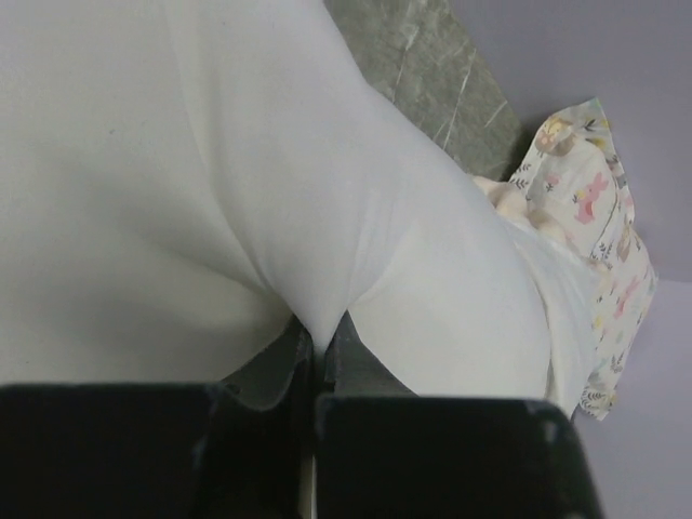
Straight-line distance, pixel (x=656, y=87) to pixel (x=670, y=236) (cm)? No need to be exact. approx 34 centimeters
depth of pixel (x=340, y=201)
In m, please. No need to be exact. 0.15 meters.
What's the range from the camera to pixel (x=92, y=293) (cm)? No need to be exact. Maybe 14 centimeters.
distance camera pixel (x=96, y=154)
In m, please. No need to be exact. It's roughly 0.14 meters from the lens.
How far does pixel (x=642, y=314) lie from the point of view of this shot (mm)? Looks like 762 millimeters.
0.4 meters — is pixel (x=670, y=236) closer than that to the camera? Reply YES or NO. NO
